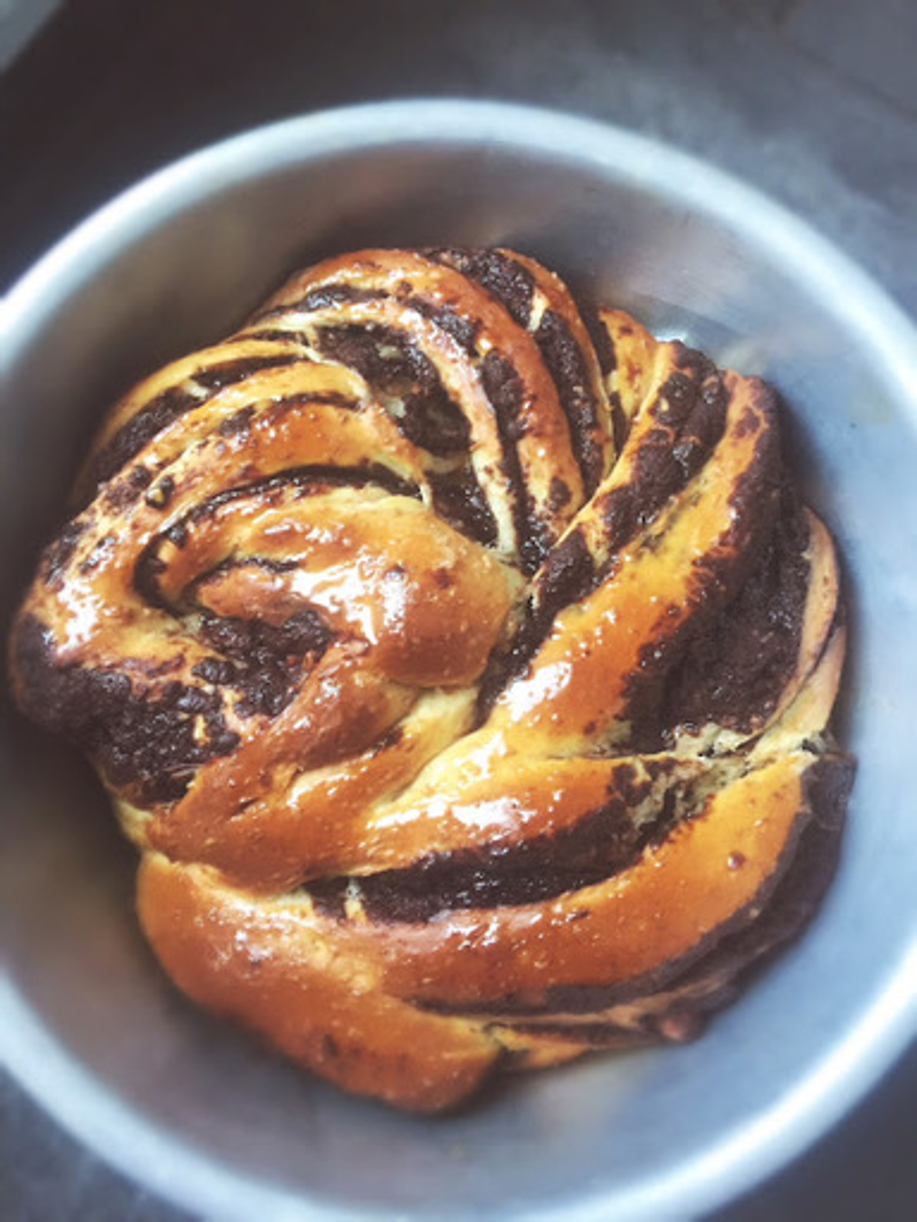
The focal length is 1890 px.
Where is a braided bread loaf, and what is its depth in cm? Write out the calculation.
Location: (450, 674)
Endpoints: (256, 316), (650, 1039)
Apparent size = sqrt((650 - 256)^2 + (1039 - 316)^2) = 823 px
Actual size ≈ 17.5 cm
Distance from the camera = focal length * actual size / apparent size = 1890 * 17.5 / 823 = 40.2 cm
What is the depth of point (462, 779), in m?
0.393
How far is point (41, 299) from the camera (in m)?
0.405
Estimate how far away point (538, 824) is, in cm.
38.7
